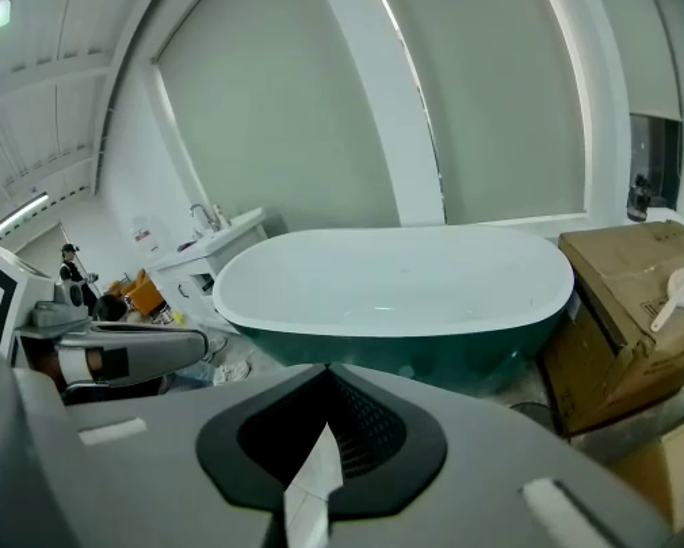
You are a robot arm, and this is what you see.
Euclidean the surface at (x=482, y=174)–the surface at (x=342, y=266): 32.1 in
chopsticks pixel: not found
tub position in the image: (x=397, y=281)
